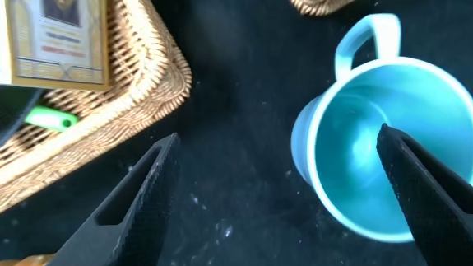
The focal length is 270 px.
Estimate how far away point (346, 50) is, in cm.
16.8
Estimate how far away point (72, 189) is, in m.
0.211
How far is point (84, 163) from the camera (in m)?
0.207
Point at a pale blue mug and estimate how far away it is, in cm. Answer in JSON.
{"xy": [350, 156], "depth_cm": 20.3}
